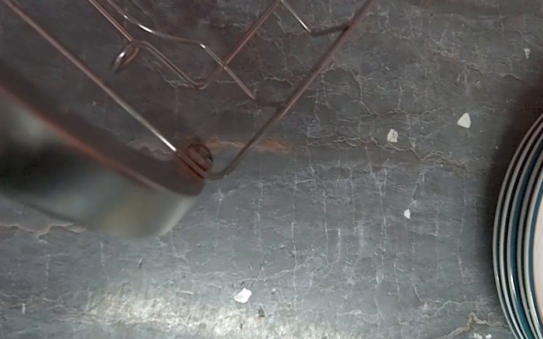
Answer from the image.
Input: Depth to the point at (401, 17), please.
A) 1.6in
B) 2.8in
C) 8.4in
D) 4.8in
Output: C
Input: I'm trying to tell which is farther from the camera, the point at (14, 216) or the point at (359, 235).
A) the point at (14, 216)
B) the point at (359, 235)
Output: B
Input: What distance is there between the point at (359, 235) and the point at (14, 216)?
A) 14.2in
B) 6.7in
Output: B
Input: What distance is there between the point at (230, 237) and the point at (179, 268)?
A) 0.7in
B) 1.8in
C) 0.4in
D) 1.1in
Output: D
